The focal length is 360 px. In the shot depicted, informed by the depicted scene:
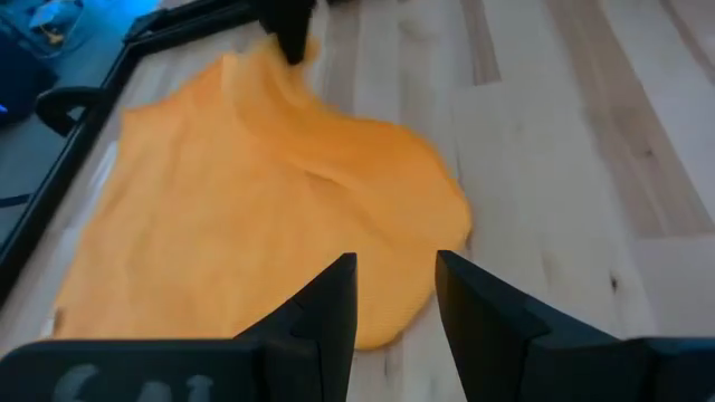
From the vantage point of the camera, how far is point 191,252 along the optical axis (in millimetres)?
312

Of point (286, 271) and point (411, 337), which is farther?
point (286, 271)

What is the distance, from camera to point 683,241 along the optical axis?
0.650 ft

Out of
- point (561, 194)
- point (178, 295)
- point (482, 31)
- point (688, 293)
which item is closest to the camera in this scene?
point (688, 293)

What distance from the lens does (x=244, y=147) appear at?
0.355 metres

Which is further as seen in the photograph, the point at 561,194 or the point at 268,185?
the point at 268,185

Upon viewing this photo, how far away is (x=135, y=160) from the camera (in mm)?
396

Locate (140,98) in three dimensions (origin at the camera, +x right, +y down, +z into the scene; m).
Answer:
(-0.296, -0.142, 0.481)

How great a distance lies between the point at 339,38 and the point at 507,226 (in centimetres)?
28.9

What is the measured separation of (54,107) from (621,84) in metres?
0.637

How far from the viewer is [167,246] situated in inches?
12.80

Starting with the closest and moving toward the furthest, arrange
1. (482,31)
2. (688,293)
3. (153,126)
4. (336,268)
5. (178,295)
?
(336,268), (688,293), (178,295), (482,31), (153,126)

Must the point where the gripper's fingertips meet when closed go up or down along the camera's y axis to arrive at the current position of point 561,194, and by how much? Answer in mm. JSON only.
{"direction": "up", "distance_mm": 26}

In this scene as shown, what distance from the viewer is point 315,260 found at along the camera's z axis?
26.8 cm

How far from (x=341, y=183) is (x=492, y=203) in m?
0.115

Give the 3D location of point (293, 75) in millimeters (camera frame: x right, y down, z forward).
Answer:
(-48, -91, 255)

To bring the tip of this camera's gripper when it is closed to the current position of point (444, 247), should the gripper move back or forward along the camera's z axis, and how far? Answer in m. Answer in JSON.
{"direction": "forward", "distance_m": 0.131}

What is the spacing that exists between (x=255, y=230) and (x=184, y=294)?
0.075 m

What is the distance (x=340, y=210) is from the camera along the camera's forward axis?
0.284 meters

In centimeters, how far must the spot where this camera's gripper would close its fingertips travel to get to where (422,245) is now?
14.1

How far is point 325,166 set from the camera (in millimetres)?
295

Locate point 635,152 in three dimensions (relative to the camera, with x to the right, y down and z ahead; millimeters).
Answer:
(177, -34, 232)

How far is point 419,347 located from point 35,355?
203mm

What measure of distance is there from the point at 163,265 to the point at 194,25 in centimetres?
36.6

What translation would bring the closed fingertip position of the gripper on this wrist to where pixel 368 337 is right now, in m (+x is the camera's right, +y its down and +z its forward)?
(-0.006, 0.064, 0.117)

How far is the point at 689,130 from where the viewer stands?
228 mm

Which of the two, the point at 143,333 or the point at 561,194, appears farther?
the point at 143,333
